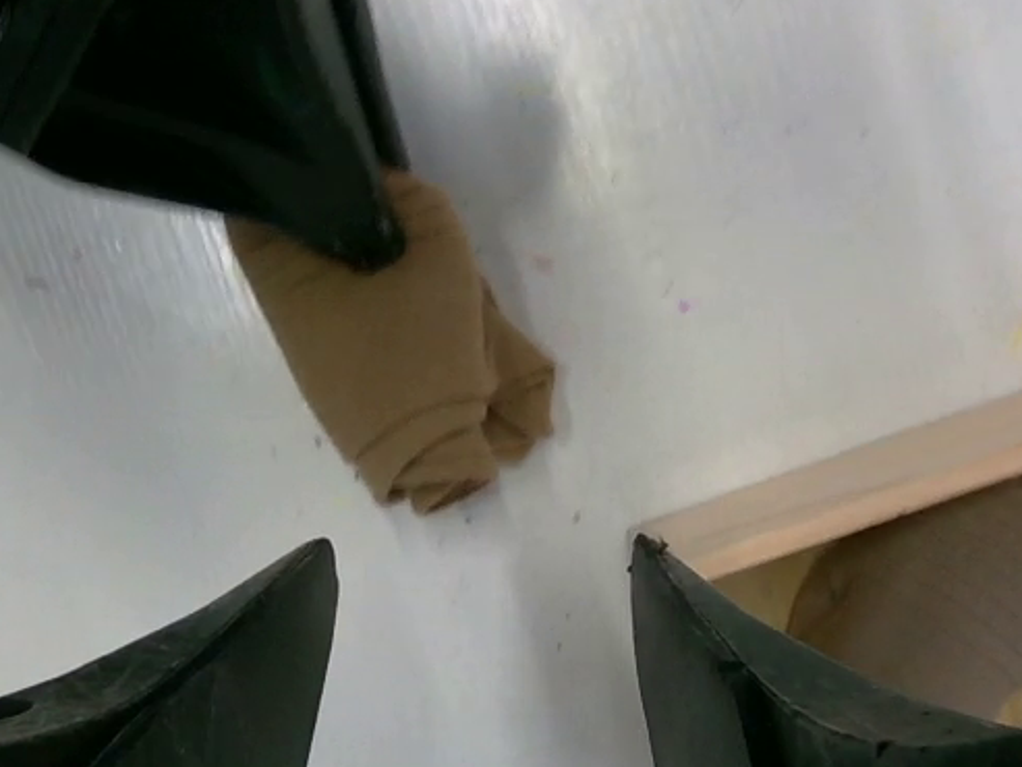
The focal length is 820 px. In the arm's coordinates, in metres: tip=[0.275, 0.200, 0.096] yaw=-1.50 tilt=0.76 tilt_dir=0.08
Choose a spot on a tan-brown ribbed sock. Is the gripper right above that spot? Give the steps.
Tan-brown ribbed sock: at (423, 386)
Spot straight below the gripper: (497, 489)
Error right in the image ≈ -0.015 m
Error up in the image ≈ 0.031 m
Image right, in the arm's axes = (cos(yaw), sin(yaw)) = (cos(-1.50), sin(-1.50)) = (0.071, -0.997)
Image up, in the arm's axes = (-sin(yaw), cos(yaw)) = (0.997, 0.071)
Move = error right × image right + error up × image up = -0.015 × (0.071, -0.997) + 0.031 × (0.997, 0.071) = (0.030, 0.017) m
Goal = tip + move = (0.275, 0.200) + (0.030, 0.017) = (0.305, 0.217) m
Length of the move = √(0.030² + 0.017²) = 0.034 m
Lined up (within 0.02 m)? 0.034 ≥ 0.02, so no
